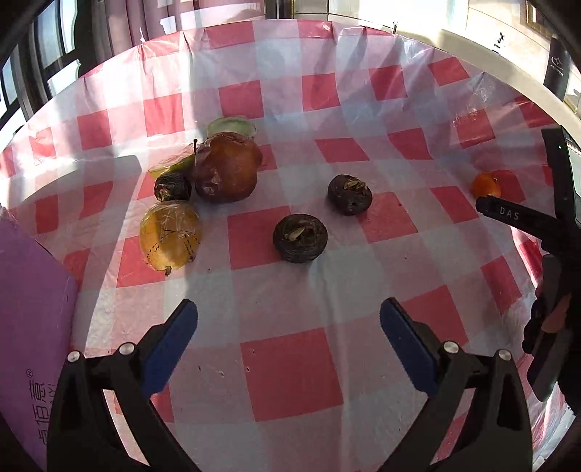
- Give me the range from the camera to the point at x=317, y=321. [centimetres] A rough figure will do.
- About 14 centimetres.
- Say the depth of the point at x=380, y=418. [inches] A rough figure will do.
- About 4 inches.
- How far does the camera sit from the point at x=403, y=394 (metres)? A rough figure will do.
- About 0.11 metres.
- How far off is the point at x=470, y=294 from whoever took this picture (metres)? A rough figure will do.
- About 0.15 metres.
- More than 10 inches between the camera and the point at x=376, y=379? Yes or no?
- No.
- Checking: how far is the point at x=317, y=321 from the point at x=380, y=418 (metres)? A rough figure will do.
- About 0.08 metres.
